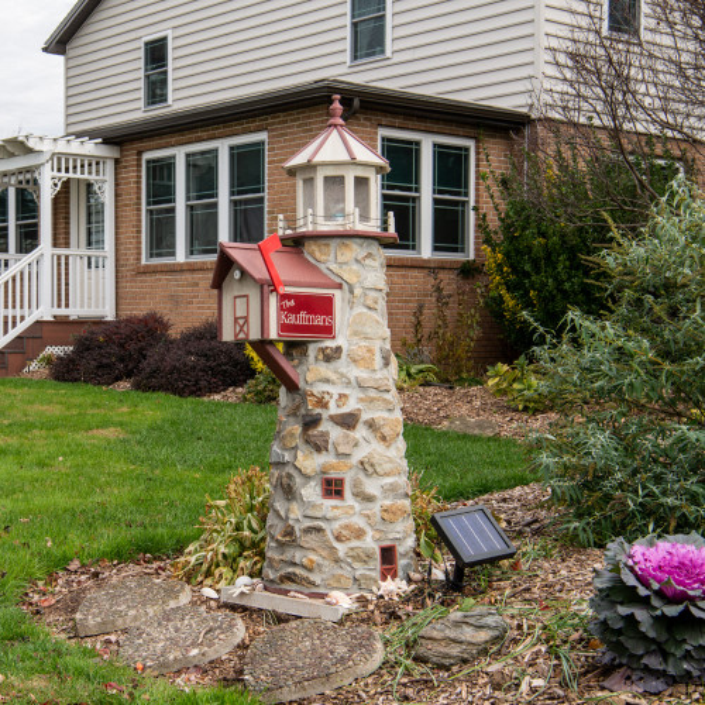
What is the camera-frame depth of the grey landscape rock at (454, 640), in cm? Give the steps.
Opposite edges: (417, 658), (501, 616)
Real size across the line of sight ~ 39.1 cm
Size in pixels = sqrt((501 - 417)**2 + (658 - 616)**2) = 94 px
Focal length ~ 990 px
Distance = focal length * real size / size in pixels = 990 * 39.1 / 94 = 411.8 cm
